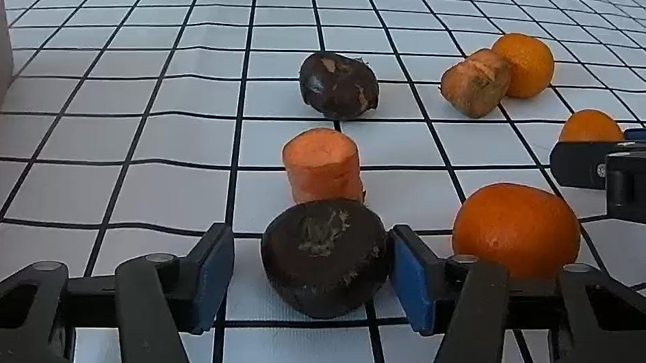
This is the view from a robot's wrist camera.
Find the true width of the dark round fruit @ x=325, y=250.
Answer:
4 cm
